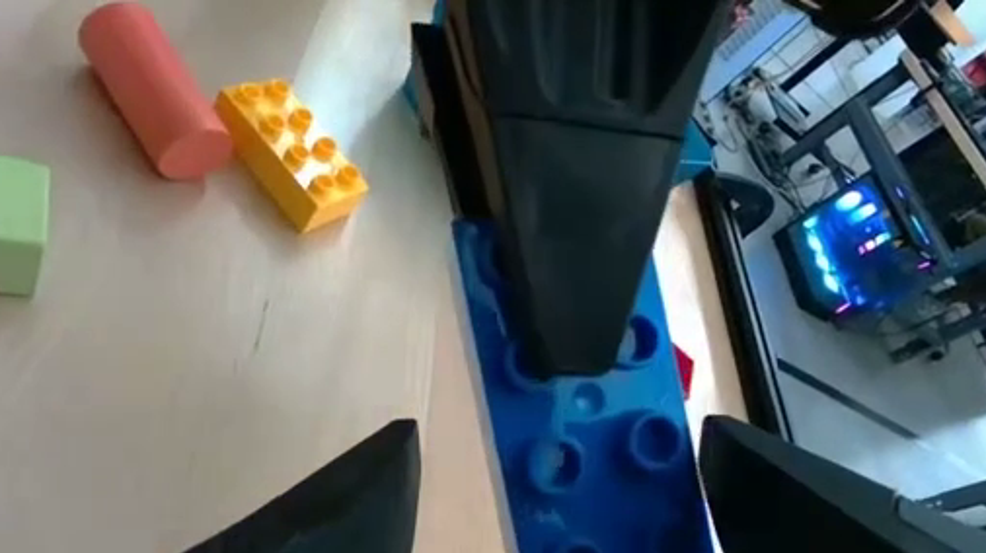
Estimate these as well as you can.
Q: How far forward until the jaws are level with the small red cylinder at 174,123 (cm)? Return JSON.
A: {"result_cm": 14.6}
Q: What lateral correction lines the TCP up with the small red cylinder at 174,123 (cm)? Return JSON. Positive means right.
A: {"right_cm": -12.7}
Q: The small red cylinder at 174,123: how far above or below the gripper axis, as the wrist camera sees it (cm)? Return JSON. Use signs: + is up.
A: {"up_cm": 5.3}
